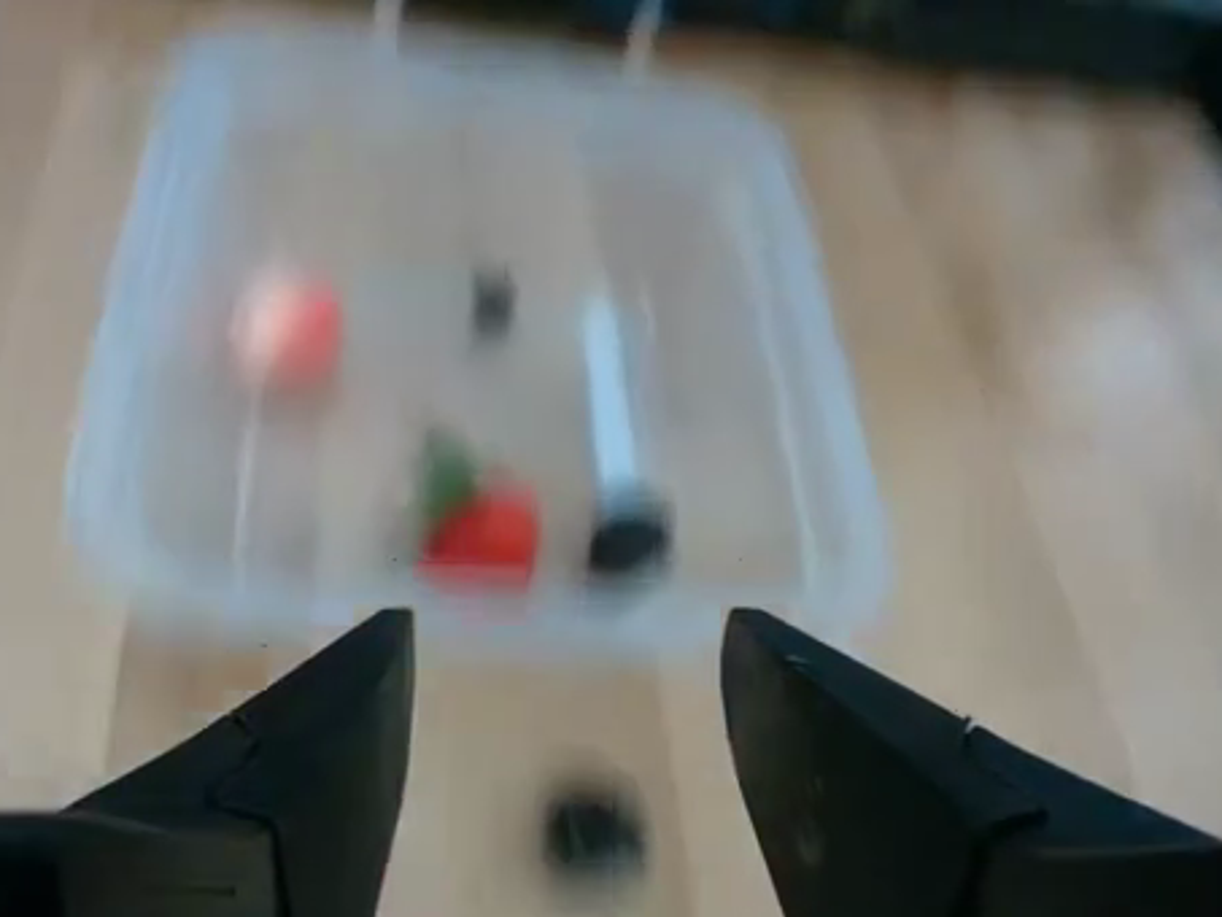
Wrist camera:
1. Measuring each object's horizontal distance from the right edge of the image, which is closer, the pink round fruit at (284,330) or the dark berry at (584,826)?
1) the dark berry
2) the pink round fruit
1
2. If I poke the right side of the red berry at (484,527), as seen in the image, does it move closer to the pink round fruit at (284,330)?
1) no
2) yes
2
